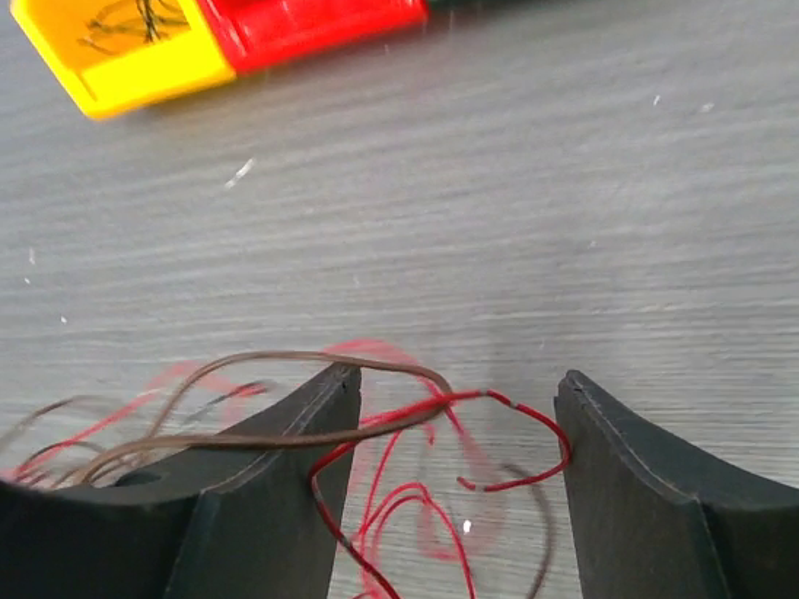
To centre the red bin @ 270,13 in the shot, which way should the camera pan, right or left?
left
The yellow bin @ 121,32 lands on which side, left or right, if the image is flipped top-to-bottom?
left
If I pad the canvas so the red bin @ 270,13 ends up centred, which side needs no padding, left or right?
right
